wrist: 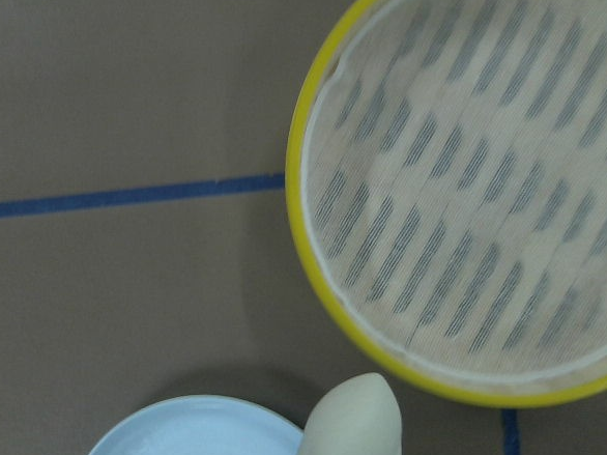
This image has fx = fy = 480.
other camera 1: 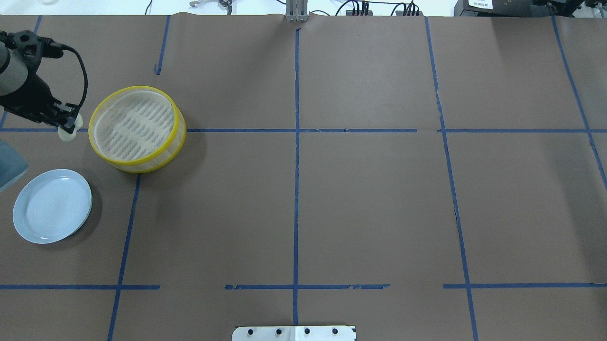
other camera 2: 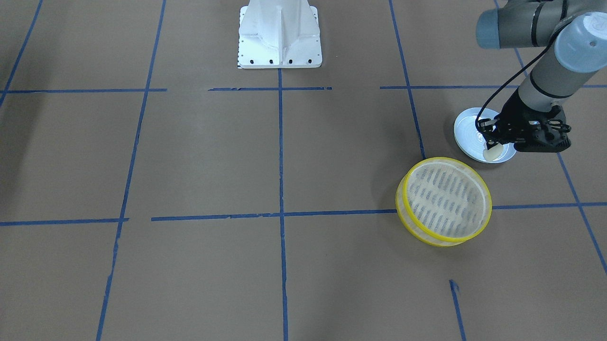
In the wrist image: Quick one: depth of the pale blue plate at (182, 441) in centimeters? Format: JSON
{"value_cm": 29.0}
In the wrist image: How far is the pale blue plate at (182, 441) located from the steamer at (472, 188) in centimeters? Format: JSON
{"value_cm": 22.5}
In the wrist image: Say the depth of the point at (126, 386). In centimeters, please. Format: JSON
{"value_cm": 30.2}
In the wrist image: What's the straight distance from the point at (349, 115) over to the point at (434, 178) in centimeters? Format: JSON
{"value_cm": 5.7}
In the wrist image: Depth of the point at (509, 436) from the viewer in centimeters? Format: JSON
{"value_cm": 28.1}
